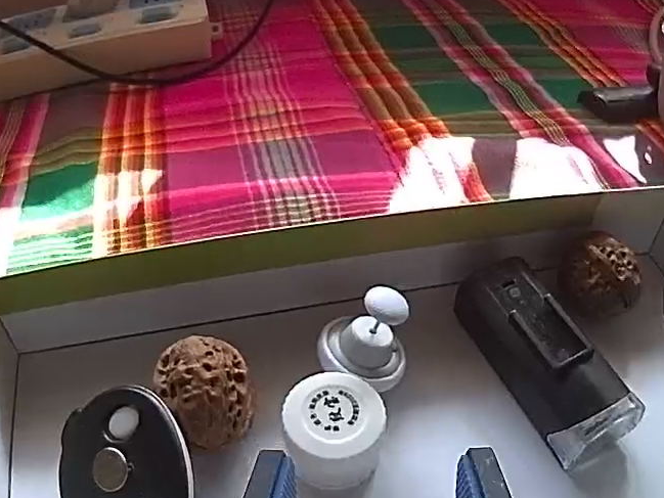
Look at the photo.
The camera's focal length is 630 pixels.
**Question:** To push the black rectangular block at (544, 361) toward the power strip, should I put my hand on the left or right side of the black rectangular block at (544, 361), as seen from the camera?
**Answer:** right

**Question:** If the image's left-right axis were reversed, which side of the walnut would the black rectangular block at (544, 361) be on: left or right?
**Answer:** left

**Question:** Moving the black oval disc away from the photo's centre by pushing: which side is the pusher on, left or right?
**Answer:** right

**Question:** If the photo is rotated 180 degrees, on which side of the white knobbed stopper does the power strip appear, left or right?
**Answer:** right

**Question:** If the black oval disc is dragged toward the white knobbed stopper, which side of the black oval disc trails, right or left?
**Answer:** left

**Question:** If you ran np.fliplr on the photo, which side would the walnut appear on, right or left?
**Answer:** right

